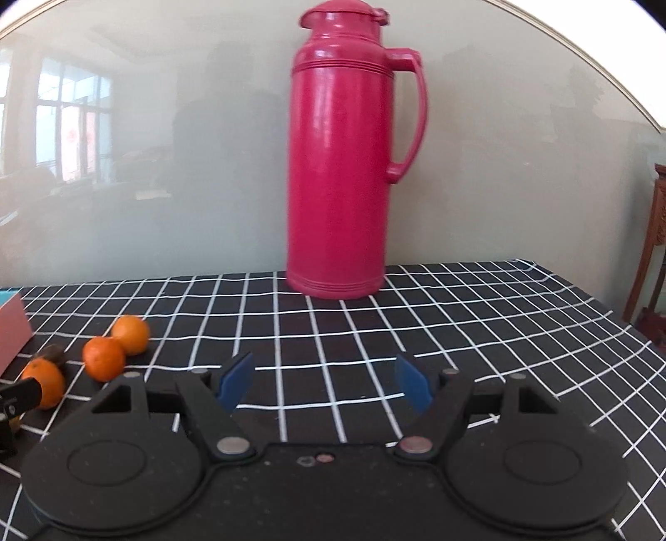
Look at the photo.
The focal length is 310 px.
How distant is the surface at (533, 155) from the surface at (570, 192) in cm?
16.7 cm

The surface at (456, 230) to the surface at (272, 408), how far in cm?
44.4 cm

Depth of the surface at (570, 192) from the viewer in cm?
53.3 cm

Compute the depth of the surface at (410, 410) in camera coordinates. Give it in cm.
21.4 cm

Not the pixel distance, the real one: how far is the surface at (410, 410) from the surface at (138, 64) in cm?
55.8 cm

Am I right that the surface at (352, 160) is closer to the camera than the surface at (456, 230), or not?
yes

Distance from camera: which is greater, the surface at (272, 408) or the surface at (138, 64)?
the surface at (138, 64)

